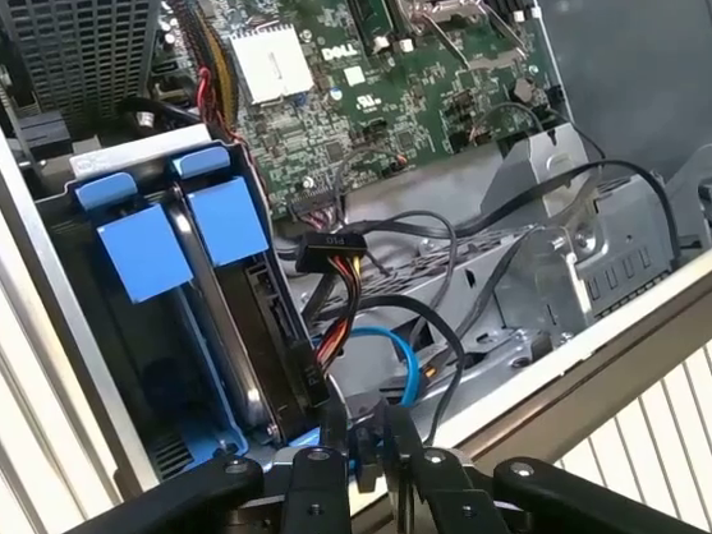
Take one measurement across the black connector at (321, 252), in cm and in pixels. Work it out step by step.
True size ≈ 2.5 cm
Opposite edges: (298, 251), (365, 254)
Size in the image = √((365 - 298)² + (254 - 251)²) = 67 px
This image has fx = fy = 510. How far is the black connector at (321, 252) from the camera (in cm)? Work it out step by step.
Distance from the camera = focal length × true size / size in the image = 510 × 2.5 / 67 = 19.0 cm
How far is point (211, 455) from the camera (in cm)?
19.9
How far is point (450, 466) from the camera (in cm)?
11.4
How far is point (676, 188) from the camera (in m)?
0.331
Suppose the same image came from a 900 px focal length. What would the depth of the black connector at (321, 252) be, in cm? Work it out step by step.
Distance from the camera = focal length × true size / size in the image = 900 × 2.5 / 67 = 33.6 cm
